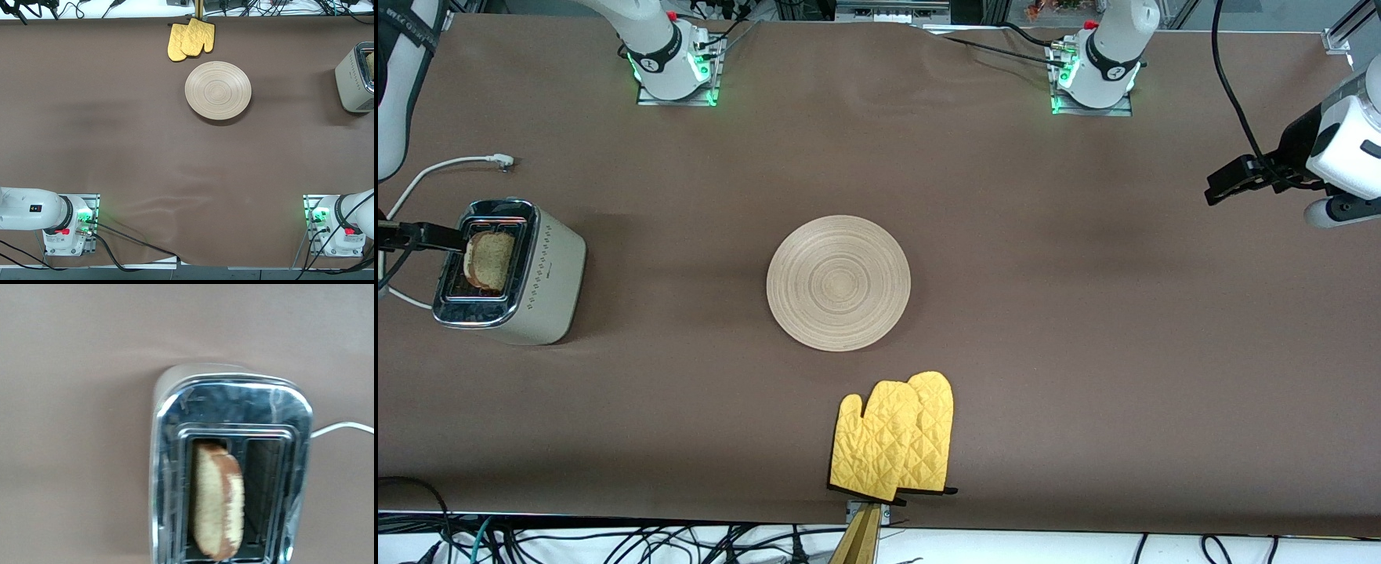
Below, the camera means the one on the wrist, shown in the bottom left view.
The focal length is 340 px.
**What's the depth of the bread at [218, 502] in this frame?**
I'd estimate 30.5 cm.

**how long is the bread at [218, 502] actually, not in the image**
Maybe 11.0 cm.

